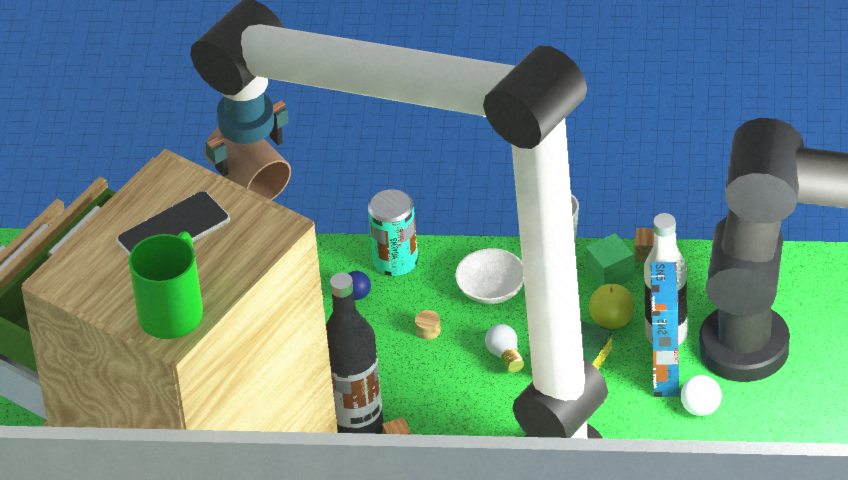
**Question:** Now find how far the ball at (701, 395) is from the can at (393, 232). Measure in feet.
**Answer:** About 1.7 feet apart.

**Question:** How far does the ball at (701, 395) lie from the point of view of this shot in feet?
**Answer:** I'd say 17.6 feet.

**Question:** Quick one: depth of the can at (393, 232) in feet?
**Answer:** That's 18.2 feet.

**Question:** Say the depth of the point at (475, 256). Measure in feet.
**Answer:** Around 18.4 feet.

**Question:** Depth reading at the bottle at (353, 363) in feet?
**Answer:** It's about 17.3 feet away.

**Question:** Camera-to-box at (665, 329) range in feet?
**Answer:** About 17.5 feet.

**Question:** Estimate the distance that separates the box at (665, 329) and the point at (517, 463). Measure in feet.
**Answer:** Around 1.7 feet, point to point.

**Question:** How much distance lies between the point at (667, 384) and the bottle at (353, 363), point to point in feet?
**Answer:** Straight line: 1.5 feet.

